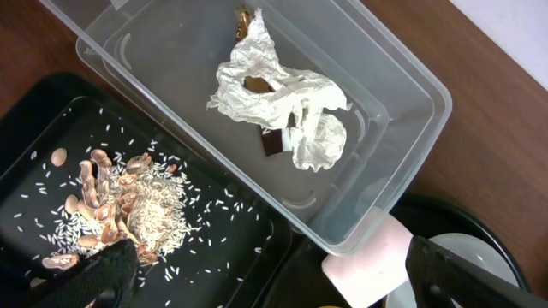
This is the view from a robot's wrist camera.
<question>How far forward of the tool tip is the black tray at pixel (54, 121), along the tool axis? Give it in mm. Roughly is fine. Format: JSON</question>
<answer>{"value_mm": 188}</answer>
<question>Figure out whether the black tray at pixel (54, 121) lies left or right of the hand. Format: JSON</question>
<answer>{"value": "left"}</answer>
